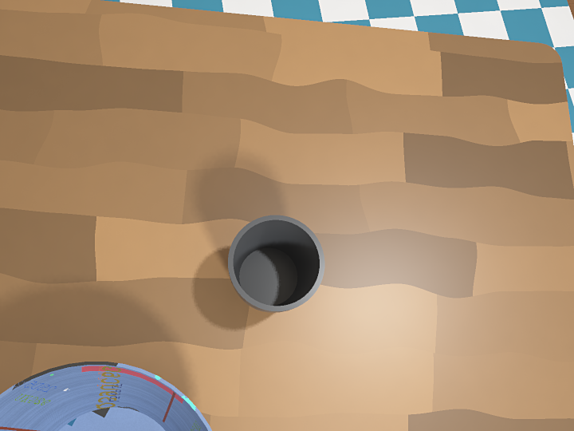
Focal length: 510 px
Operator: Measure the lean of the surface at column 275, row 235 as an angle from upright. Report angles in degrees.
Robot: 6°
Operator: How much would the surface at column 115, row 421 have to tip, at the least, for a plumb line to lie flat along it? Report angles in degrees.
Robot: 90°
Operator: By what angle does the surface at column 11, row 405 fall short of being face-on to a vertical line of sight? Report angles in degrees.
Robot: 67°
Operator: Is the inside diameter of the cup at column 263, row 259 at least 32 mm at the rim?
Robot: yes
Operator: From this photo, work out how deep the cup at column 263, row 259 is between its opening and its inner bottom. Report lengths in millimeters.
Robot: 51 mm
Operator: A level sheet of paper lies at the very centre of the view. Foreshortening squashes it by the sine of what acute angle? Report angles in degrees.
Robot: 73°
